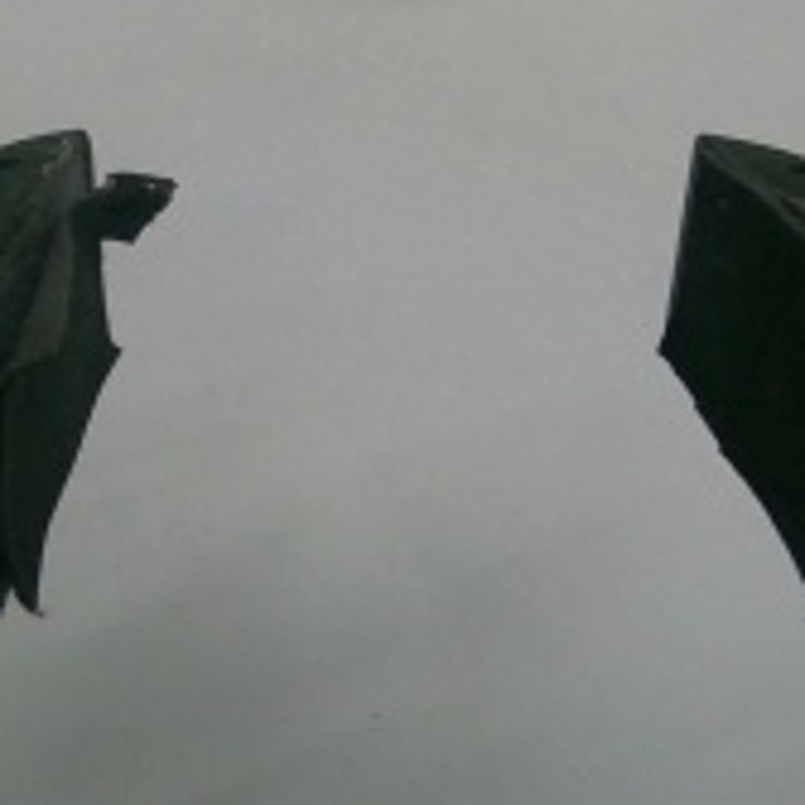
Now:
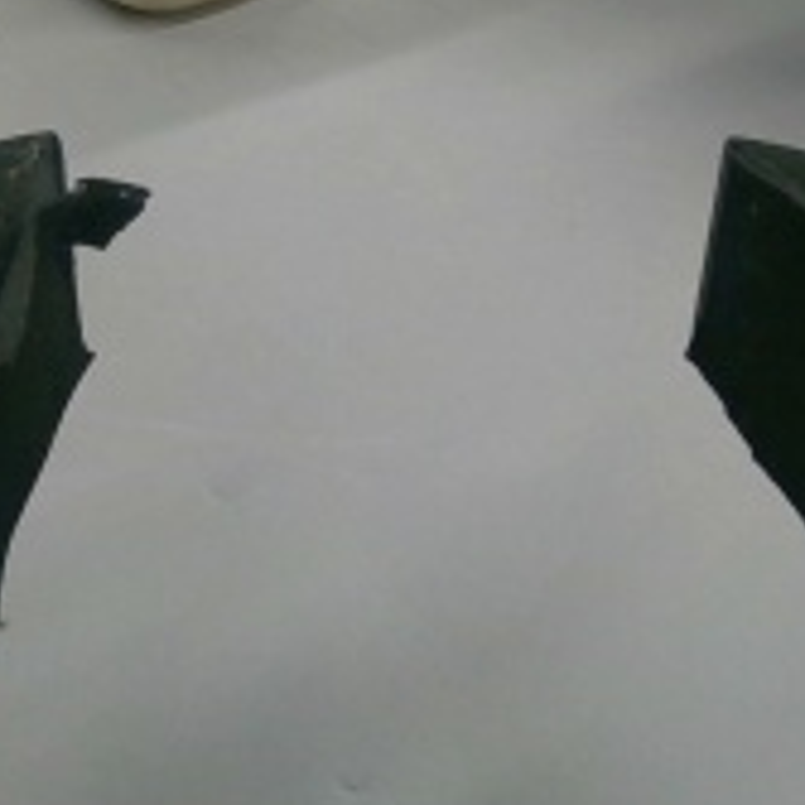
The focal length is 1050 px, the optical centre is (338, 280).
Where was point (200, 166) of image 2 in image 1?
[574, 19]
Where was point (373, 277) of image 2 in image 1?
[747, 134]
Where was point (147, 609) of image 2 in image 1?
[583, 355]
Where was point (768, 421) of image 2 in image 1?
on the gripper
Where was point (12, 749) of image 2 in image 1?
[484, 436]
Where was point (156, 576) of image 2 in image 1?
[587, 331]
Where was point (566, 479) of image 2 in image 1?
out of view
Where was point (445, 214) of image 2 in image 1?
out of view
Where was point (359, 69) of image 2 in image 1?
out of view
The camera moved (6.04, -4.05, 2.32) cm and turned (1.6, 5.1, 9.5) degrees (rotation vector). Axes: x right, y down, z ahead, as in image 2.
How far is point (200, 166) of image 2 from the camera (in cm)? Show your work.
Same point in image 1: (574, 19)
Lens distortion: small
Without the rotation = (574, 19) rotated by (-1.6, -5.1, -9.5) degrees = (434, 26)
Parallax in x = 434 - 200 = 234 px
Pixels from centre = 434 - 338 = 96 px
Depth = (focal length · move right - pixels from centre · move ahead) / parallax = (1050 · 6.04 - 96 · 2.32) / 234 = (6342 - 222.72) / 234 = 6119.28 / 234 = 26.2 cm
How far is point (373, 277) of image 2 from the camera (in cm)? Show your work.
Same point in image 1: (747, 134)
Lens distortion: small
Without the rotation = (747, 134) rotated by (-1.6, -5.1, -9.5) degrees = (616, 112)
Parallax in x = 616 - 373 = 243 px
Pixels from centre = 616 - 338 = 278 px
Depth = (focal length · move right - pixels from centre · move ahead) / parallax = (1050 · 6.04 - 278 · 2.32) / 243 = (6342 - 644.96) / 243 = 5697.04 / 243 = 23.4 cm
